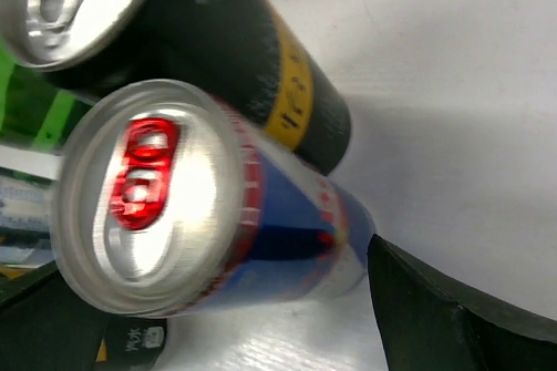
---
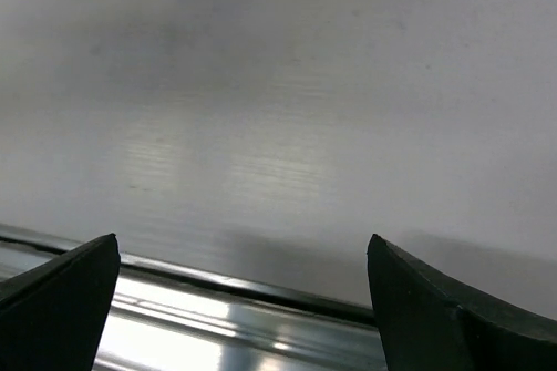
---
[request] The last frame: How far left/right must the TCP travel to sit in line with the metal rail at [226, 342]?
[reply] The horizontal offset in the image from the tool tip to the metal rail at [226, 342] is 0.009 meters to the left.
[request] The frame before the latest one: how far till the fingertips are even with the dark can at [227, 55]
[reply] Counting only the direction the gripper points, the dark can at [227, 55] is ahead of the jaw tips by 0.026 meters.
